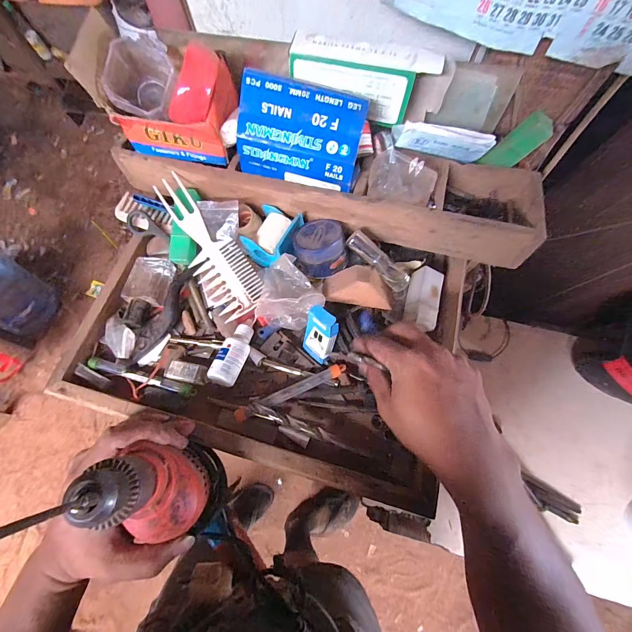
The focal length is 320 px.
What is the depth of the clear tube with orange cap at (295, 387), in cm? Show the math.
Opposite edges: (262, 405), (345, 366)
Physical size ≈ 10.3 cm
Size in pixels = √((345 − 262)² + (405 − 366)²) = 92 px
Depth = focal length × physical size / size in pixels = 320 × 10.3 / 92 = 35.8 cm
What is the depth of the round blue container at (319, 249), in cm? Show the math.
Opposite edges: (319, 219), (319, 279)
Physical size ≈ 7.4 cm
Size in pixels = 279 − 219 = 60 px
Depth = focal length × physical size / size in pixels = 320 × 7.4 / 60 = 39.5 cm
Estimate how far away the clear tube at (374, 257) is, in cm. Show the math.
Opposite edges: (351, 234), (406, 288)
Physical size ≈ 9.2 cm
Size in pixels = √((406 − 351)² + (288 − 234)²) = 77 px
Depth = focal length × physical size / size in pixels = 320 × 9.2 / 77 = 38.2 cm
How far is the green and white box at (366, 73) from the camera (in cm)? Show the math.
Opposite edges: (289, 48), (443, 70)
Physical size ≈ 16.2 cm
Size in pixels = √((443 − 289)² + (70 − 48)²) = 156 px
Depth = focal length × physical size / size in pixels = 320 × 16.2 / 156 = 33.2 cm
